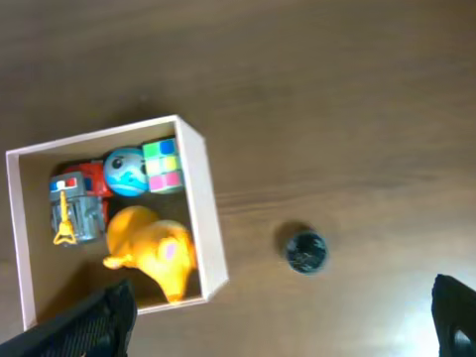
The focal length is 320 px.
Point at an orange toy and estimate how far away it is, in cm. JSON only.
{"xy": [151, 247], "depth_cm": 31.0}
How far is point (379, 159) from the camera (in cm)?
41.2
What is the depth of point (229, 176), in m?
0.421
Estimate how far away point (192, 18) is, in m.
0.451
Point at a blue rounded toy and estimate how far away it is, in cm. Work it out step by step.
Location: (124, 165)
Edges: (126, 148), (126, 195)
Apparent size = 195 − 148 = 47 px
Physical size ≈ 5.6 cm
Distance = focal length × physical size / apparent size = 320 × 5.6 / 47 = 38.1 cm
